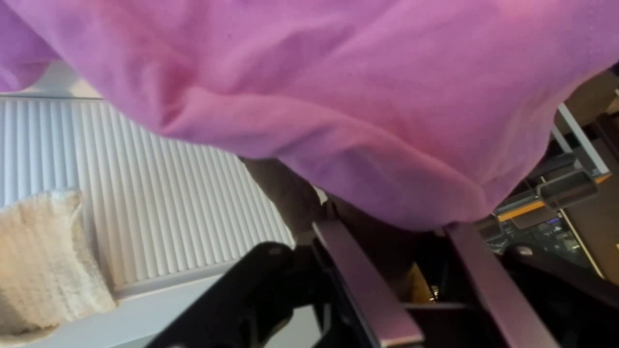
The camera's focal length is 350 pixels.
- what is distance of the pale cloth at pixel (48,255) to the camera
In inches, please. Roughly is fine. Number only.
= 7
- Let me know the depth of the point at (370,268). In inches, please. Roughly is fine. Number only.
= 4
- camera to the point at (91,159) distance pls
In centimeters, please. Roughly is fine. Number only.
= 26
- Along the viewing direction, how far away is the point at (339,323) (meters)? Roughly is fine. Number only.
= 0.09
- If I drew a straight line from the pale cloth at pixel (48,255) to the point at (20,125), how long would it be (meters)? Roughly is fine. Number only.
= 0.12
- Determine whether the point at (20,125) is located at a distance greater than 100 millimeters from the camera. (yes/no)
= yes
